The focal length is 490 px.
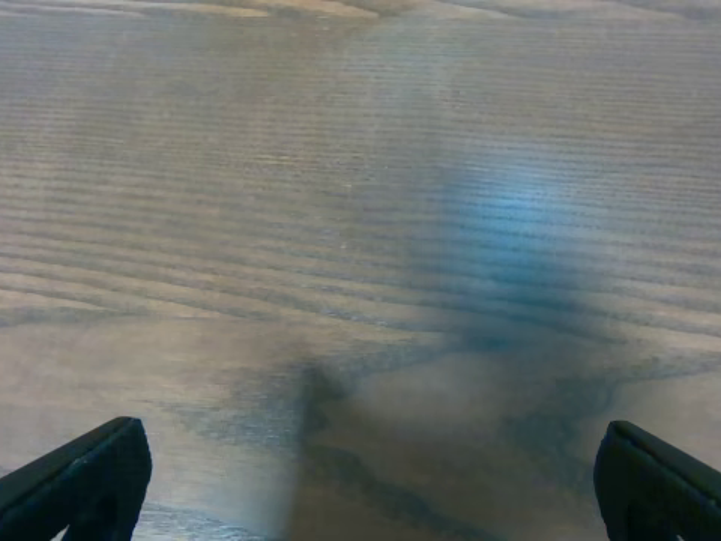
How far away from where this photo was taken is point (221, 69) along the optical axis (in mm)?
260

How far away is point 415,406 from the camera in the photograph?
17.6cm

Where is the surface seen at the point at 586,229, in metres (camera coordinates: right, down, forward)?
(0.094, -0.017, 0.201)

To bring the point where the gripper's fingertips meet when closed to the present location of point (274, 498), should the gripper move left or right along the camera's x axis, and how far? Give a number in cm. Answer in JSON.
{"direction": "left", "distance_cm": 3.0}

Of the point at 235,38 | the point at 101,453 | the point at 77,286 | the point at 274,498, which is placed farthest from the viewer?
the point at 235,38

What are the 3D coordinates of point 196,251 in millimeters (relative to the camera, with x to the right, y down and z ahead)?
(-71, -8, 212)

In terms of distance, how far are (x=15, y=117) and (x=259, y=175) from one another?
0.143 m

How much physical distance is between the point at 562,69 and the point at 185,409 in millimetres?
233

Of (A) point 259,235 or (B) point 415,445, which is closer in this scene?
(B) point 415,445

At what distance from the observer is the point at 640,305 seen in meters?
0.185

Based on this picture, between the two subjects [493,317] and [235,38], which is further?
[235,38]

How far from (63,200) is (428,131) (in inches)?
6.89

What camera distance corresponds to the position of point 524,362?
17.9cm

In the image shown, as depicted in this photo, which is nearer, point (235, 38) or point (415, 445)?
point (415, 445)

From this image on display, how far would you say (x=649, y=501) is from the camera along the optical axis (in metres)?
0.077

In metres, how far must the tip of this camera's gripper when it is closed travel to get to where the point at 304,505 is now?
0.085

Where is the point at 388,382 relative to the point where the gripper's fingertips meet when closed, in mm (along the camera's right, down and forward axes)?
(10, 7, 85)

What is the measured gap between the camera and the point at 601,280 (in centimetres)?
19.1

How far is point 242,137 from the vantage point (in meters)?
0.238

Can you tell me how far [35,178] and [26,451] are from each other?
5.15 inches

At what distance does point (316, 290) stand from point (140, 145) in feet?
0.401

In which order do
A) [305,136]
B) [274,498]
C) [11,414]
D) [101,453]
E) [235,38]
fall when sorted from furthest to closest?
[235,38]
[305,136]
[11,414]
[274,498]
[101,453]

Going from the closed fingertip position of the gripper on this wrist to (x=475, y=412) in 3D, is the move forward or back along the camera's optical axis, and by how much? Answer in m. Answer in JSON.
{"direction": "forward", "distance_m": 0.078}

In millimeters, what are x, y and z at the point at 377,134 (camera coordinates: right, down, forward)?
(8, -65, 232)

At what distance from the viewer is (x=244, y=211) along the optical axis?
21.9 cm

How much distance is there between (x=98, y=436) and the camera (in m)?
0.083

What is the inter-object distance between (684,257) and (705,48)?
124 mm
